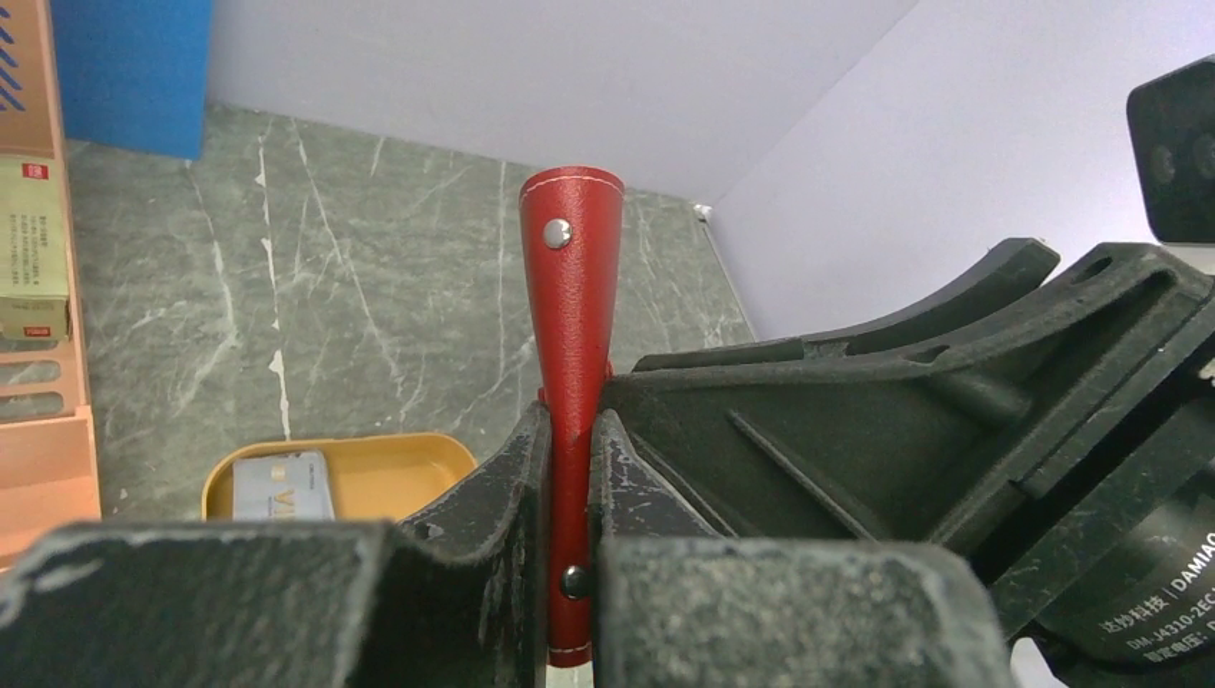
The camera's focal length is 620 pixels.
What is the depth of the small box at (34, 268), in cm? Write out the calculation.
True size ≈ 12.3 cm
Endpoints: (34, 156), (34, 338)
Apparent size = 338 - 156 = 182 px
Depth = focal length × true size / apparent size = 620 × 12.3 / 182 = 41.9 cm
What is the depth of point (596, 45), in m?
0.67
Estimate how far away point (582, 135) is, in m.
0.79
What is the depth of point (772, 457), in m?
0.14
